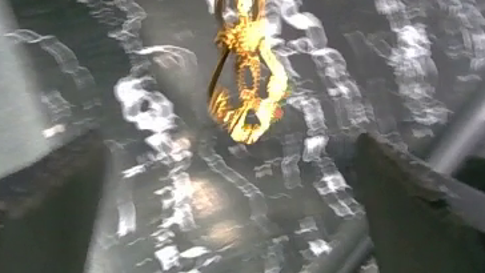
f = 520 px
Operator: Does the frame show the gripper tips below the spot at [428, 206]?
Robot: no
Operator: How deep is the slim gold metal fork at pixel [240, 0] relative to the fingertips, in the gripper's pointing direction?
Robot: 26 mm
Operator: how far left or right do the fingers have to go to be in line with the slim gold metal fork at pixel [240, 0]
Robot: right by 2 mm
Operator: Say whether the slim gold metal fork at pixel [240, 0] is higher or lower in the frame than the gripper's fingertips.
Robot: higher
